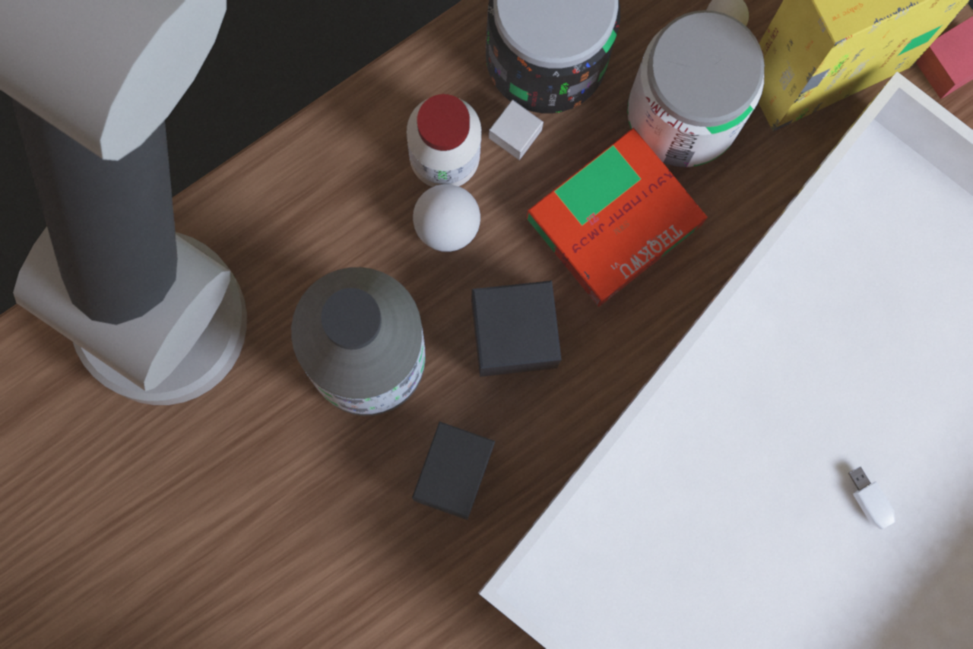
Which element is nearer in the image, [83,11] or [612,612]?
[83,11]

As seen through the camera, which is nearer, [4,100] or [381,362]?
[381,362]

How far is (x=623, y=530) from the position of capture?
43.91 inches

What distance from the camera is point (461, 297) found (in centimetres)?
113.5

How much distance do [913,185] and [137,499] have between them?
1.648ft

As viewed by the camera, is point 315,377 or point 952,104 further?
point 952,104

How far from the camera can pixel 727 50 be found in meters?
1.045

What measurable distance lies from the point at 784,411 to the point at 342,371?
290 millimetres

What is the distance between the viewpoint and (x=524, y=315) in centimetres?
108.7

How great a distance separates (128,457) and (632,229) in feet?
1.074

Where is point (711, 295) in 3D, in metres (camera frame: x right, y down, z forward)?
(0.135, -0.018, 1.138)

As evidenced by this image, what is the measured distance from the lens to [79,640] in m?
1.105

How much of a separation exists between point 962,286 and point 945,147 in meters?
0.087

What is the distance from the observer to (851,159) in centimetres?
114.7

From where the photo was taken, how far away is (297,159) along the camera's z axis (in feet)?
3.757

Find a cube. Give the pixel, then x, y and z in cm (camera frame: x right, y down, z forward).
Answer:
[515, 129], at (1.7, -11.6, 112.6)

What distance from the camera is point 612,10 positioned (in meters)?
1.046

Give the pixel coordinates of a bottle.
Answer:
(444, 140)

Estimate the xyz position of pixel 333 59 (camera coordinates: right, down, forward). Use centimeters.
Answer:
(-14.8, -25.6, 182.6)
